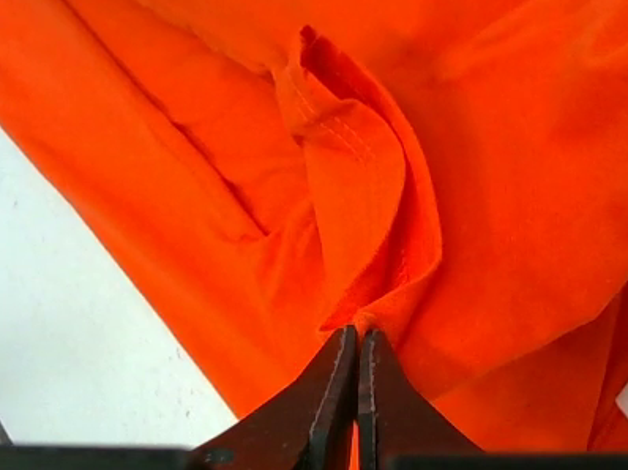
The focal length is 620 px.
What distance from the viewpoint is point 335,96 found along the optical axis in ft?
0.77

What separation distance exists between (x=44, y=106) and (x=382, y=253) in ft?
1.20

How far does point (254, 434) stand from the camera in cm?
8.4

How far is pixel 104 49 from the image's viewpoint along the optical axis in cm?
44.0

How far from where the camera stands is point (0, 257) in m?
0.50

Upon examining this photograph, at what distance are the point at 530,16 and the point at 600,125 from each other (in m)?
0.06

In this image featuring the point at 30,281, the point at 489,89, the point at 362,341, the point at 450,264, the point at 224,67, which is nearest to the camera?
the point at 362,341

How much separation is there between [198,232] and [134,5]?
6.83 inches

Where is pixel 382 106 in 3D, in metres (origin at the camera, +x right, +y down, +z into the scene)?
(0.024, -0.044, 0.216)

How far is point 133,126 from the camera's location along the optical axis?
39.1 centimetres

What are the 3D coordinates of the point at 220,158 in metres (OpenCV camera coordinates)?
(-0.050, -0.041, 0.344)

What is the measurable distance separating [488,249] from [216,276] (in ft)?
0.57

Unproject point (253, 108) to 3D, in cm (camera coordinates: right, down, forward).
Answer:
(-3.1, -6.6, 33.2)

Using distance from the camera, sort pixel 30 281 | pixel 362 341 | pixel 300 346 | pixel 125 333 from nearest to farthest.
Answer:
pixel 362 341 → pixel 300 346 → pixel 125 333 → pixel 30 281

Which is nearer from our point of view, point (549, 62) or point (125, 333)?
point (549, 62)

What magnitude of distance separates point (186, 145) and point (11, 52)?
24.5cm

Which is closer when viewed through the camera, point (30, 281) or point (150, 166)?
point (150, 166)

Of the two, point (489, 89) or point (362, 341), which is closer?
point (362, 341)

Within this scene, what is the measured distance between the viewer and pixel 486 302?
0.576 ft

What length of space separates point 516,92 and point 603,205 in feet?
0.20

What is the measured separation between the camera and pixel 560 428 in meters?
0.19

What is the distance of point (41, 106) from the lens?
476 millimetres

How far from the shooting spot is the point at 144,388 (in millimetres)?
366
